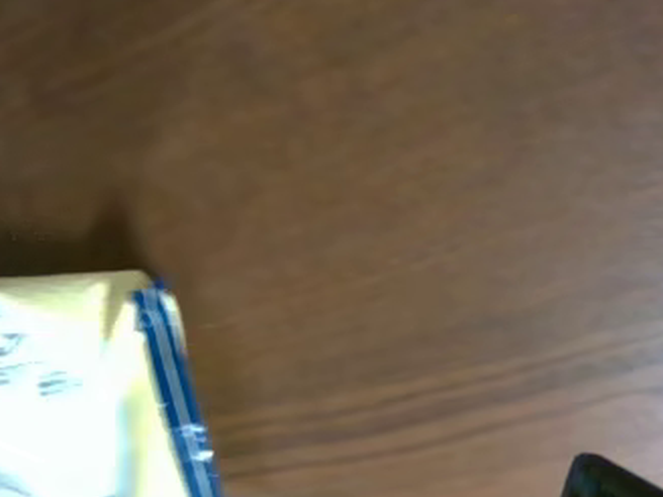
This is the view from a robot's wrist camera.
Need to know how much deeper the spot at pixel (391, 495) is than the spot at pixel (7, 293). Give it in centimeters. Tell me briefly.
Answer: About 4.0 cm further away.
Depth estimate for the spot at pixel (500, 453), please. Give it in centimeters. Answer in a sentence.
Answer: Its depth is about 25.0 cm.
So how far away from us is the spot at pixel (391, 493) in this picture? Give it in centimeters. Tell me briefly.
Answer: Around 25.9 cm.
What is the depth value of the spot at pixel (514, 467)? Give it in centimeters. Answer in a sentence.
Answer: The spot at pixel (514, 467) sits about 25.0 cm away.
Work out how far the spot at pixel (178, 401) is from the camera's viewpoint. Give it in centimeters. Answer in a sentence.
Answer: The spot at pixel (178, 401) sits about 23.4 cm away.
